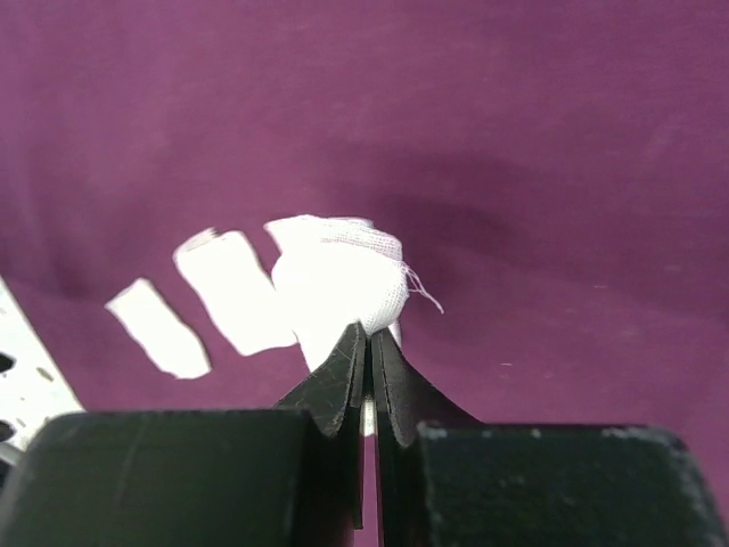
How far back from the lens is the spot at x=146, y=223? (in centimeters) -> around 23.4 centimeters
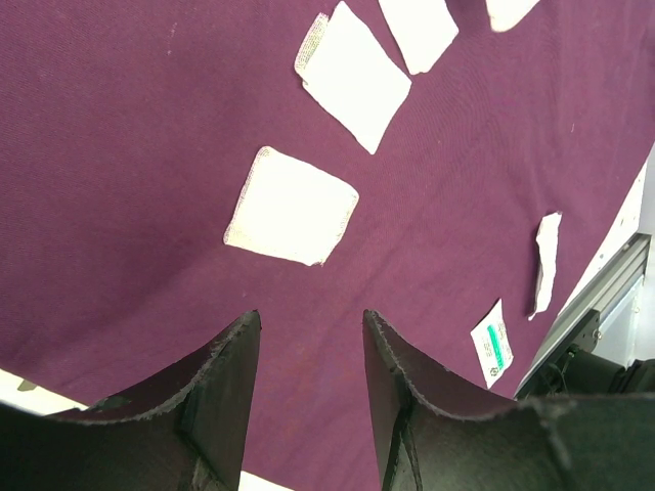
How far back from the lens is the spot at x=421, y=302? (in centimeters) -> around 30.4 centimeters
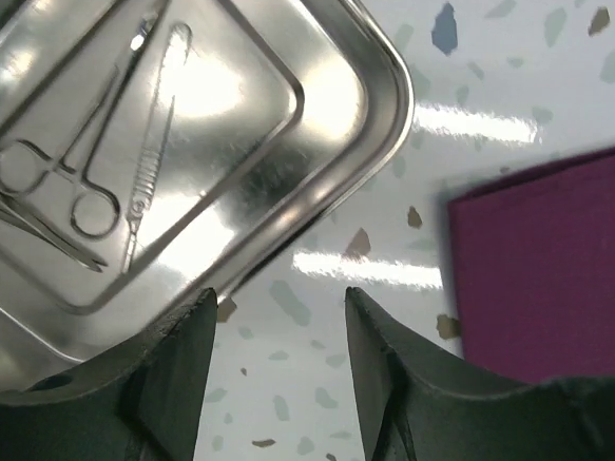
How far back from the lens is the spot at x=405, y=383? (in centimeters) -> around 7.2 centimeters
